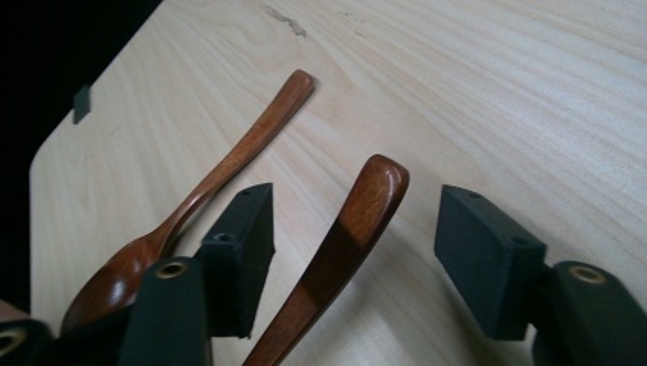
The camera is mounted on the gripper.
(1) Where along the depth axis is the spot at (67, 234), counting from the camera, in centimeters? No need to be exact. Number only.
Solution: 24
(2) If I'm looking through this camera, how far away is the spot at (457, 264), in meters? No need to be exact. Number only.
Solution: 0.08
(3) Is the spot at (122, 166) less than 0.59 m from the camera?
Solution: yes
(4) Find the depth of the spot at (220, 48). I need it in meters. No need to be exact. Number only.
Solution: 0.23
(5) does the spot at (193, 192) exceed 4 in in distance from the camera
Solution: yes
